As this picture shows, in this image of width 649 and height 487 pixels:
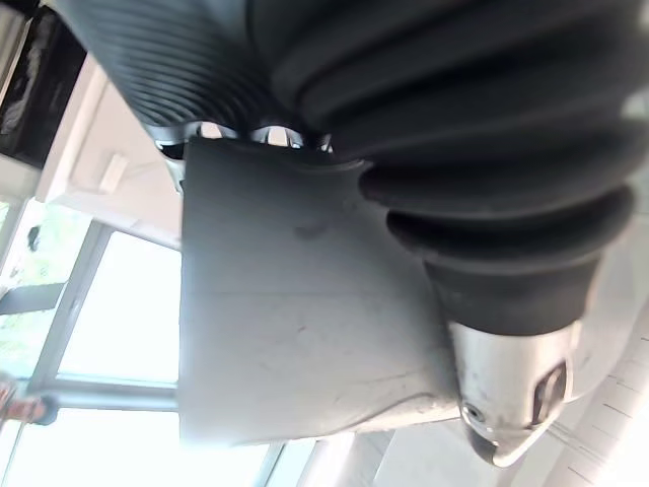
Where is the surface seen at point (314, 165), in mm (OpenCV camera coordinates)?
(-5, -23, 84)

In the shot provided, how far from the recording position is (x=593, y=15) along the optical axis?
0.115 ft

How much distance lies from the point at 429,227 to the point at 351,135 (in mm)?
24

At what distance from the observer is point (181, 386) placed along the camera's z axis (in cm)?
6.9

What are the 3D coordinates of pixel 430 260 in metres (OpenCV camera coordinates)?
(0.021, 0.002, 0.066)

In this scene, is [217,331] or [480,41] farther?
[217,331]

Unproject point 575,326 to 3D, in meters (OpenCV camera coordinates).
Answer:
(0.052, 0.016, 0.066)

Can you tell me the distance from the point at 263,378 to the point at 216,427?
0.59 inches

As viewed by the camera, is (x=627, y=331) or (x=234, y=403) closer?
(x=234, y=403)

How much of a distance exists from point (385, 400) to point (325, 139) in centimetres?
7.5

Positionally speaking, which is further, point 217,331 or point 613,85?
point 217,331

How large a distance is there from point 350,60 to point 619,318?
4.31 inches

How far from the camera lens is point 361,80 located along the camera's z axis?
4.9 centimetres

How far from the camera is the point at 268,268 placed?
7.5 cm

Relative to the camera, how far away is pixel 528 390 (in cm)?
7.3

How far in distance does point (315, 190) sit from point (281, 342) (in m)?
0.040

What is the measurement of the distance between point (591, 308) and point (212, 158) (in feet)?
0.370

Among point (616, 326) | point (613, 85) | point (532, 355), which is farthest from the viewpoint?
point (616, 326)

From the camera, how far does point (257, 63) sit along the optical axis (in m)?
0.062

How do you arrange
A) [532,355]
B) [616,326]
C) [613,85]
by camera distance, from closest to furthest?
[613,85], [532,355], [616,326]

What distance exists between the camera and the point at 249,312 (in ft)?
0.239

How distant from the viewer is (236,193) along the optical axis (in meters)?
0.077

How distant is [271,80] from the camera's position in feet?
0.207
